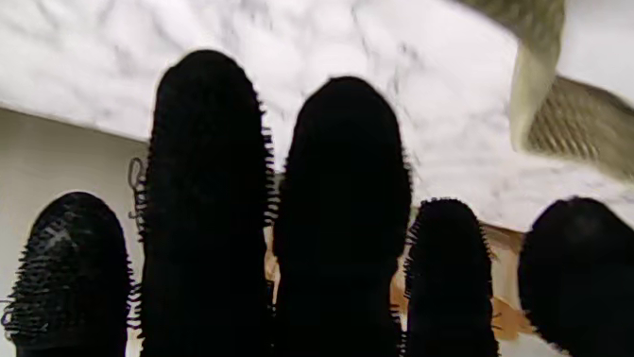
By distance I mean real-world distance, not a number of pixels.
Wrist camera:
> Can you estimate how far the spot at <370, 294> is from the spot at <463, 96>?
18.3 cm
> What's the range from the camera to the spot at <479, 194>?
43.9 cm
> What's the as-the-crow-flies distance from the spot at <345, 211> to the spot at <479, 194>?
39.0 cm
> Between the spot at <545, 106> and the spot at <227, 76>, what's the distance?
16.0 cm
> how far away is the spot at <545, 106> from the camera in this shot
19.8 cm
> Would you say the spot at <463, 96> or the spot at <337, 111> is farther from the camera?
the spot at <463, 96>
